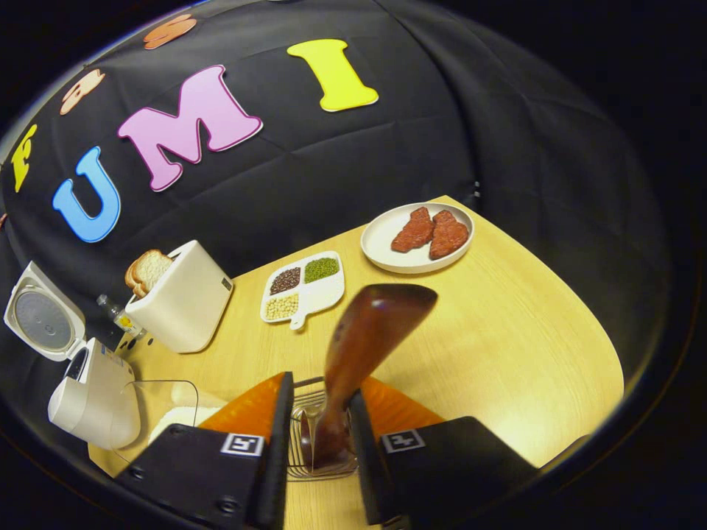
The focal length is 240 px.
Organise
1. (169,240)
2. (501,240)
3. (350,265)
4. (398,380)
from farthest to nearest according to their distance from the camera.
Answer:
(169,240) → (350,265) → (501,240) → (398,380)

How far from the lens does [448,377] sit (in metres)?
0.204

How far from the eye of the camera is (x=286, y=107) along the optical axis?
0.420 metres

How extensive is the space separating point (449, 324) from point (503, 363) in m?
0.090

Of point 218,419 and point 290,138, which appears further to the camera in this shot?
point 290,138

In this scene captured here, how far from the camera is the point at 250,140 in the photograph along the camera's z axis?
0.447 m

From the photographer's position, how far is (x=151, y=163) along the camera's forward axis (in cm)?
38.6

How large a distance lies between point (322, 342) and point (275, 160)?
47.3 cm

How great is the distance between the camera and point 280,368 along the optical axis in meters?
0.282

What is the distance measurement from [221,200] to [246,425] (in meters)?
0.595

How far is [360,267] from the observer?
0.407 meters

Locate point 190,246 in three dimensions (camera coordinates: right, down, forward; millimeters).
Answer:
(-331, -45, 398)

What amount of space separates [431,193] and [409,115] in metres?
0.266

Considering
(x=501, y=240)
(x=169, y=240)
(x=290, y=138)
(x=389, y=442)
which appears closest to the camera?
(x=389, y=442)

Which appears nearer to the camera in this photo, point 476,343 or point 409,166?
point 476,343

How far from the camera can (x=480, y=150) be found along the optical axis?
55.4 cm

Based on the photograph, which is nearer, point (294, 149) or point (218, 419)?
point (218, 419)

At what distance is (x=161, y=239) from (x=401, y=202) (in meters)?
0.708

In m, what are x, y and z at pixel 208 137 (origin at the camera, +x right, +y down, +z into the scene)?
(-0.333, -0.361, 0.408)

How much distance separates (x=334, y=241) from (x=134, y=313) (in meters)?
0.443

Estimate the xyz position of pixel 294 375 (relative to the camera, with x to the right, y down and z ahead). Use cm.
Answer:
(-7.1, 16.2, 26.7)

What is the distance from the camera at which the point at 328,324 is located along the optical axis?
324 millimetres

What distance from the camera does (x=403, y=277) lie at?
0.353 m
